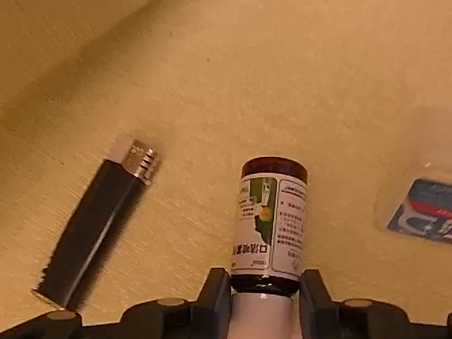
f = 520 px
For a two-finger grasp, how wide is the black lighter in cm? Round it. 2
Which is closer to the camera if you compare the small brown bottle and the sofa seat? small brown bottle
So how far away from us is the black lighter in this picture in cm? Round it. 21
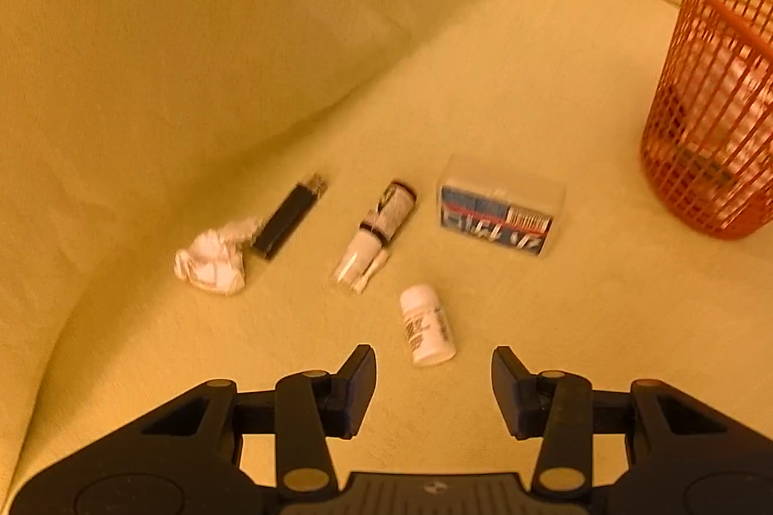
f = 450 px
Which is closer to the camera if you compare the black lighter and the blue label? blue label
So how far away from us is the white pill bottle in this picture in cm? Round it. 27
